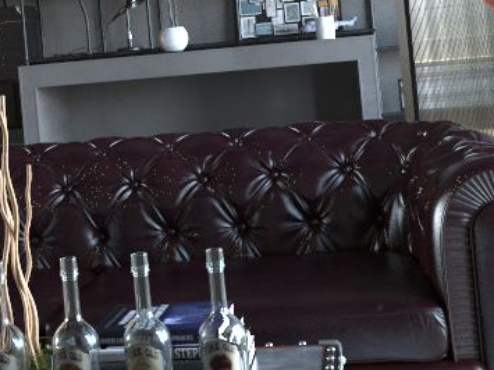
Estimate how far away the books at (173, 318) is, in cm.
244.9
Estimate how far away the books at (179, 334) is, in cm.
244.8
